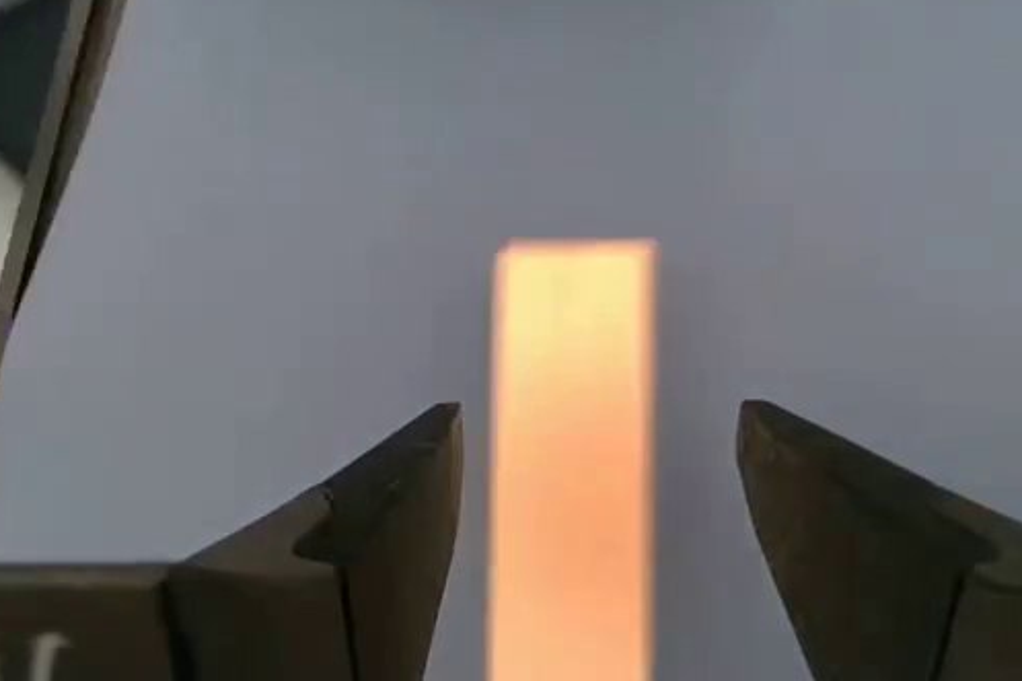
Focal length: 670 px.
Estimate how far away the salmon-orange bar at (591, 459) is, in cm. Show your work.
Actual size: about 3.1 cm
Opposite edges: (491, 459), (652, 460)
Size in the image = sqrt((652 - 491)^2 + (460 - 459)^2) = 161 px
Distance = focal length * actual size / size in the image = 670 * 3.1 / 161 = 12.9 cm
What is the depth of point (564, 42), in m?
0.156
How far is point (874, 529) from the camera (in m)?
0.070
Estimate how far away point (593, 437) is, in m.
0.127
